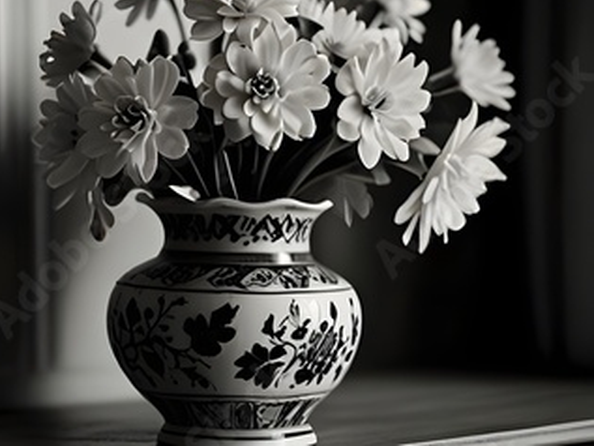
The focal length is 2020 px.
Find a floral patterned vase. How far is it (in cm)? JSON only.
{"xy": [235, 323], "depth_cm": 151.1}
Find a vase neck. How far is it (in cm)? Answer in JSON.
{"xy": [240, 229], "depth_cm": 154.5}
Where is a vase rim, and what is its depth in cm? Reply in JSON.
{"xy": [231, 203], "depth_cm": 153.9}
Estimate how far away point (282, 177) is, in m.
1.58
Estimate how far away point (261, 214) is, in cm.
154.2
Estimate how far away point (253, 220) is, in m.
1.54
